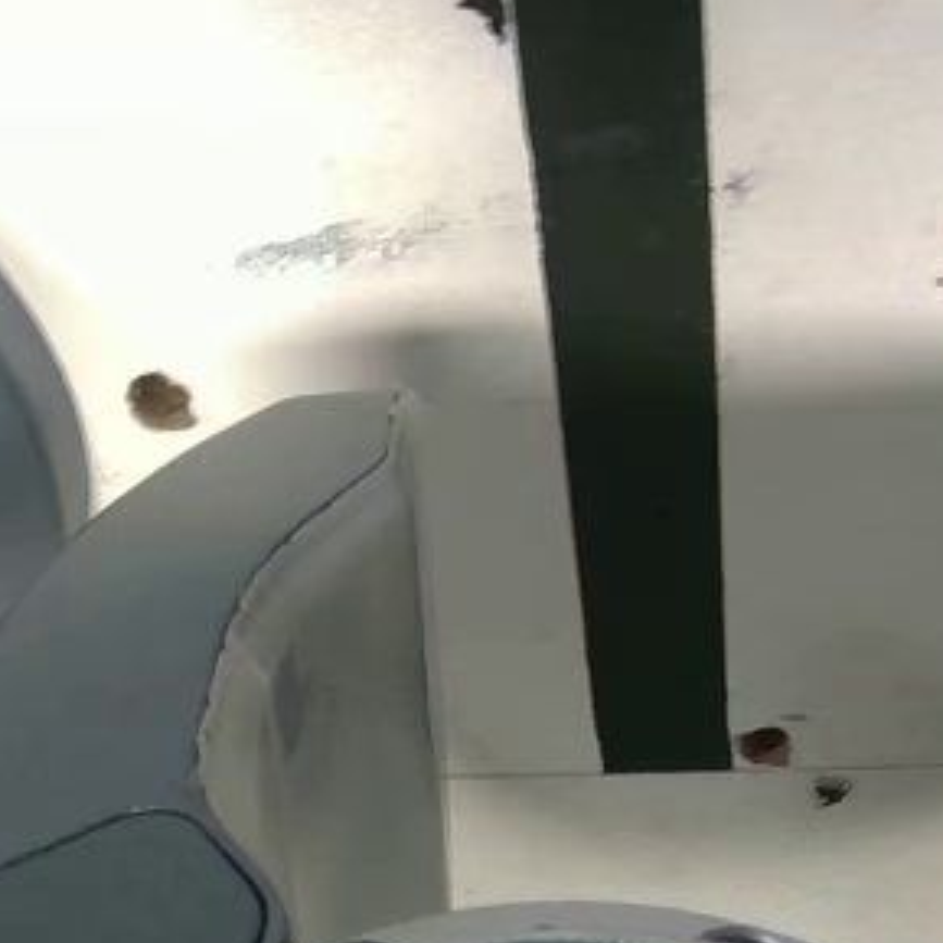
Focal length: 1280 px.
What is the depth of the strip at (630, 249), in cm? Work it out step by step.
Actual size: about 2.0 cm
Edge pixels: (544, 259), (713, 240)
Size in the image = sqrt((713 - 544)^2 + (259 - 240)^2) = 170 px
Depth = focal length * actual size / size in the image = 1280 * 2.0 / 170 = 15.1 cm
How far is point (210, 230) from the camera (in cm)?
15.5
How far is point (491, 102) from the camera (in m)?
0.14
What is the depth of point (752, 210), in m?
0.15
